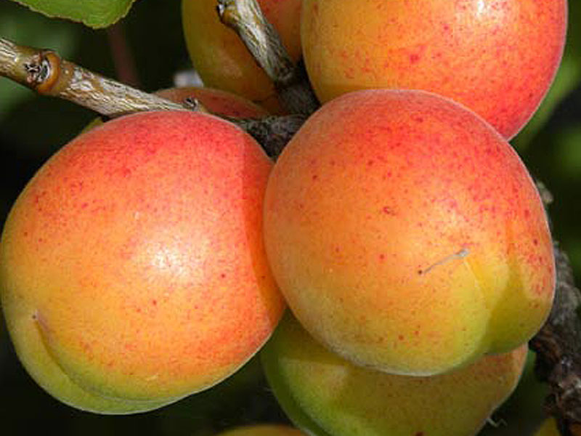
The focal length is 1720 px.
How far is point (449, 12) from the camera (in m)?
0.29
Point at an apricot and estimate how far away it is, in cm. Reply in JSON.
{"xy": [408, 233], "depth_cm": 26.6}
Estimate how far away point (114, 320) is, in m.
0.27
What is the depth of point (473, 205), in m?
0.27
